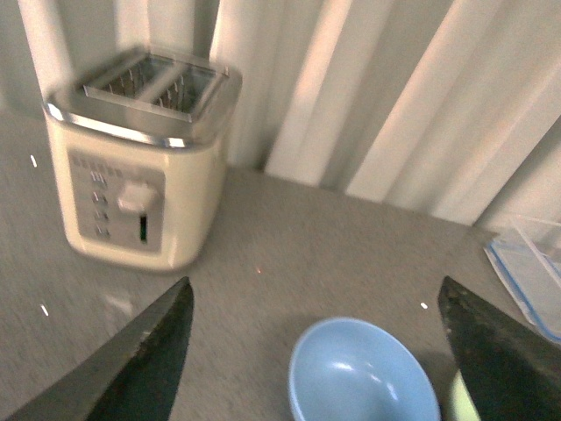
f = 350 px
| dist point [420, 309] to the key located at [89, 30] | Key not visible |
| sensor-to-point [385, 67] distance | 509 millimeters |
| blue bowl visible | Y |
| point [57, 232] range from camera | 400 millimeters |
